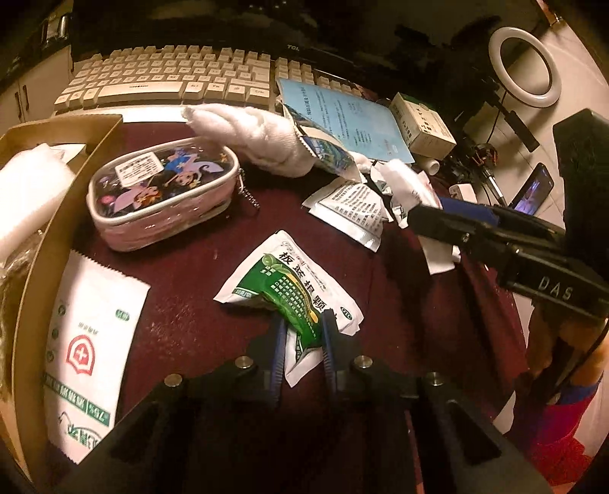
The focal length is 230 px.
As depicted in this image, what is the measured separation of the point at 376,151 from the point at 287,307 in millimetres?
233

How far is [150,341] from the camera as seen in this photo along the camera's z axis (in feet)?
0.316

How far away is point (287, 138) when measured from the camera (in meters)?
0.147

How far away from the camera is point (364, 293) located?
16.1 cm

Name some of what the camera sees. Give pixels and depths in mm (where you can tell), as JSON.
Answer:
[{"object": "cartoon-printed zip pouch", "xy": [160, 190], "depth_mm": 110}, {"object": "red cross", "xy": [81, 355]}, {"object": "cardboard box", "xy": [38, 243]}]

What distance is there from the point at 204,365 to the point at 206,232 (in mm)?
81

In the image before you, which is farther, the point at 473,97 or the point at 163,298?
the point at 473,97

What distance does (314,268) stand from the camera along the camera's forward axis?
0.150 m

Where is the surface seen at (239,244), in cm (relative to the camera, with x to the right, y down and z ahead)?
(-4.1, -0.7, 14.5)

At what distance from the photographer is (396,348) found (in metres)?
0.147

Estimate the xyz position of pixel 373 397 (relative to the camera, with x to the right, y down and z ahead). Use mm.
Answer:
(22, 44, 60)

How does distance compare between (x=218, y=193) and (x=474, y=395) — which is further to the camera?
(x=474, y=395)

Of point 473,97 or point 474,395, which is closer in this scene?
point 474,395

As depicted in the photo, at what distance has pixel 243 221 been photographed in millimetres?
154

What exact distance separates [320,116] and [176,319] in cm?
24.2

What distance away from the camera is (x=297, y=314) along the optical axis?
0.368 ft

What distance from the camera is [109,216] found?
8.8 centimetres

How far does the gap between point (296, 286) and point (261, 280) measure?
0.019 meters
